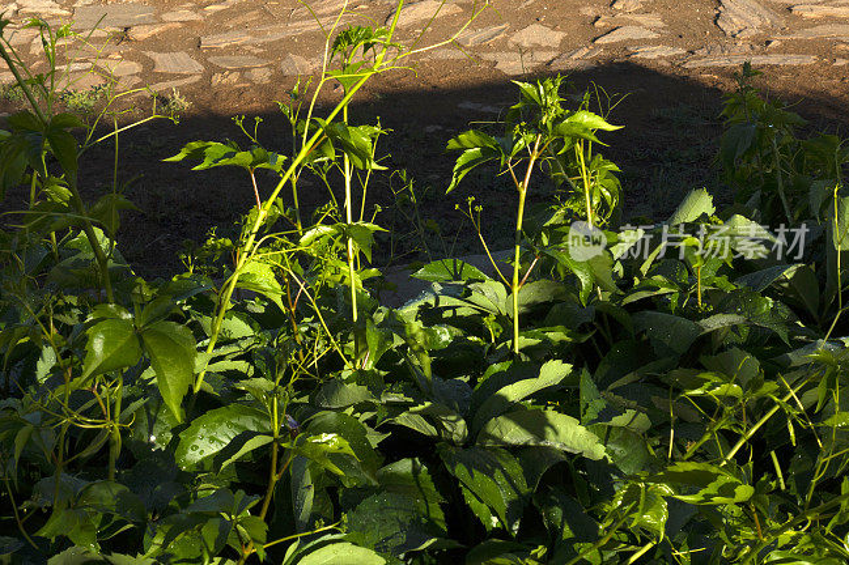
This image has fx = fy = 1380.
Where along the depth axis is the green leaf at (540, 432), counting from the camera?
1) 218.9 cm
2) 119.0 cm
2)
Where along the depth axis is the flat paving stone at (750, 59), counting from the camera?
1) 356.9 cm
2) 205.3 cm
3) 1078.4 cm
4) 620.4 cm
1)
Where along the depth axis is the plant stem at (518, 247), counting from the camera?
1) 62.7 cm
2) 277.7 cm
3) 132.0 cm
3)
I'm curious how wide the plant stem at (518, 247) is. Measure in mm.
5 mm
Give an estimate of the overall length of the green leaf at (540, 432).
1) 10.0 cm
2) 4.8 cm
1)
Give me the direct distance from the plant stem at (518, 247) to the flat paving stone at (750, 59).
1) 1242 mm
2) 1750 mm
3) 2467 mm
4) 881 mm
3)
